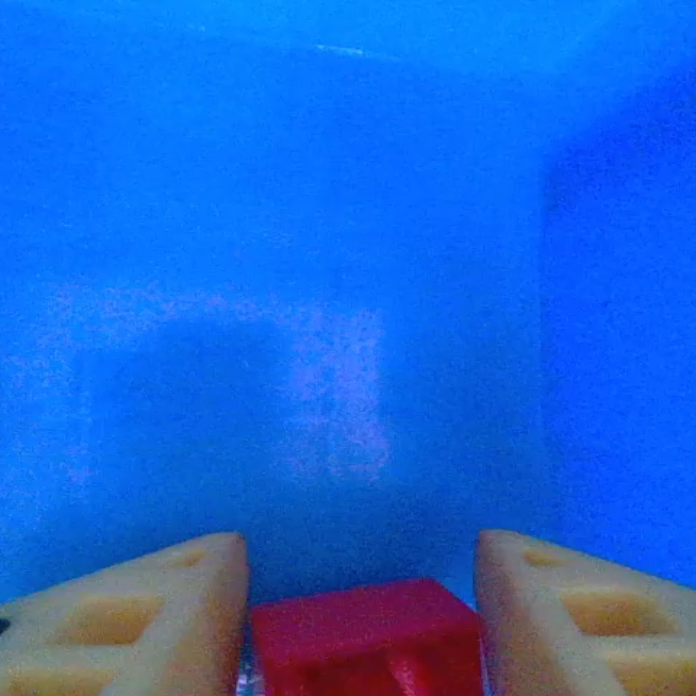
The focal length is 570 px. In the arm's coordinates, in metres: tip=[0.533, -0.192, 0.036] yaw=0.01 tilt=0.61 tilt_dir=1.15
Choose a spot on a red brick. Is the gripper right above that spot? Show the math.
Red brick: pixel (366, 638)
Spot straight below the gripper: (344, 549)
Gap right in the image ≈ -0.002 m
Gap up in the image ≈ -0.008 m
Image right, in the arm's axes = (cos(yaw), sin(yaw)) = (cos(0.01), sin(0.01)) = (1.000, 0.010)
Image up, in the arm's axes = (-sin(yaw), cos(yaw)) = (-0.010, 1.000)
Move = gap right * image right + gap up * image up = -0.002 * (1.000, 0.010) + (-0.008) * (-0.010, 1.000) = (-0.002, -0.008) m
New position = tip + move = (0.533, -0.192) + (-0.002, -0.008) = (0.531, -0.200) m
Length of the move = sqrt((-0.002)^2 + (-0.008)^2) = 0.008 m
Lined up (within 0.02 m)? 0.008 < 0.02, so yes
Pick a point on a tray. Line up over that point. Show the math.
Tray: pixel (316, 290)
Spot straight below the gripper: (344, 549)
Gap right in the image ≈ -0.006 m
Gap up in the image ≈ 0.046 m
Image right, in the arm's axes = (cos(yaw), sin(yaw)) = (cos(0.01), sin(0.01)) = (1.000, 0.010)
Image up, in the arm's axes = (-sin(yaw), cos(yaw)) = (-0.010, 1.000)
Move = gap right * image right + gap up * image up = -0.006 * (1.000, 0.010) + 0.046 * (-0.010, 1.000) = (-0.006, 0.046) m
New position = tip + move = (0.533, -0.192) + (-0.006, 0.046) = (0.527, -0.146) m
Length of the move = sqrt((-0.006)^2 + 0.046^2) = 0.046 m
Lined up before moving (within 0.02 m)? 0.046 >= 0.02, so no
